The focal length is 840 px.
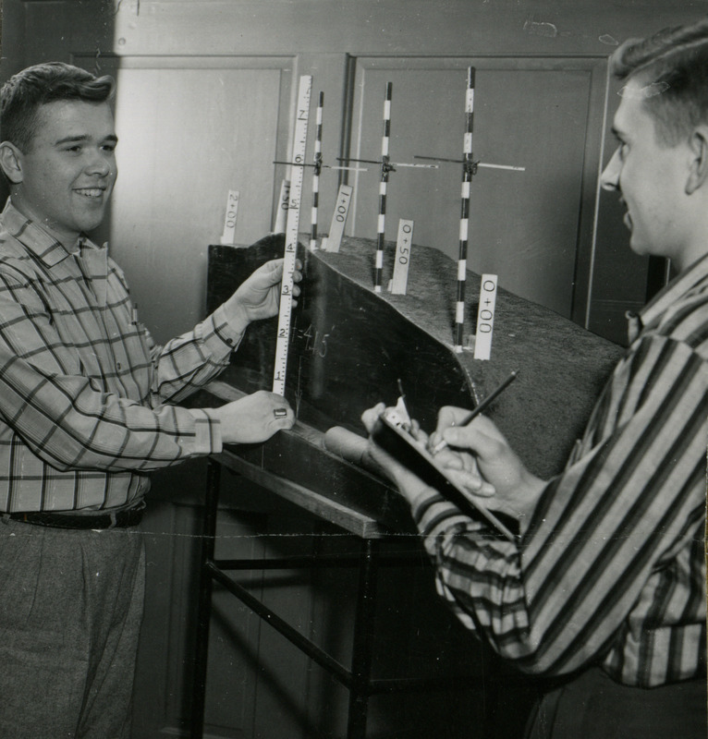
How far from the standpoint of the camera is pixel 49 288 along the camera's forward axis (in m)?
1.51

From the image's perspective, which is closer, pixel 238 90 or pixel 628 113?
pixel 628 113

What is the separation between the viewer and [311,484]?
1489 millimetres

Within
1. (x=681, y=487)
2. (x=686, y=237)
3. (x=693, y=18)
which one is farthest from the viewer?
(x=693, y=18)

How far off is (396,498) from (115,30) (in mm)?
973

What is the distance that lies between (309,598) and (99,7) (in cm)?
130

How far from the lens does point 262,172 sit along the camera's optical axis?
4.98ft

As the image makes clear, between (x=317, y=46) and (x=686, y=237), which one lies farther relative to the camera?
(x=317, y=46)

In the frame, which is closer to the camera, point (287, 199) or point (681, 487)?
point (681, 487)

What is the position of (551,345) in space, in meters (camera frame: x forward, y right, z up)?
(1.36, 0.32, 0.04)

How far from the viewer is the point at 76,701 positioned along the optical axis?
1557 mm

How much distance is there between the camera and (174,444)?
1.49 m

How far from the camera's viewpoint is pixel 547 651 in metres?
1.00

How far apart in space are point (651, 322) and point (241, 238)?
79cm

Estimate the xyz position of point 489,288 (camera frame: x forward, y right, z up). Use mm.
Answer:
(1407, 227, 135)

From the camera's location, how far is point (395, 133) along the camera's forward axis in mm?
1482

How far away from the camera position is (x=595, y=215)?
4.62 feet

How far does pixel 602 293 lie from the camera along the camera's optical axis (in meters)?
1.41

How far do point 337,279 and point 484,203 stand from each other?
0.28m

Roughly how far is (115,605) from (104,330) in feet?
1.76

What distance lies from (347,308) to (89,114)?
575 mm

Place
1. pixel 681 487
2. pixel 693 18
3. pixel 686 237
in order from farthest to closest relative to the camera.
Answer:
pixel 693 18, pixel 686 237, pixel 681 487

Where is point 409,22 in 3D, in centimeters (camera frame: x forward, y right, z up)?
(145, 10, 60)
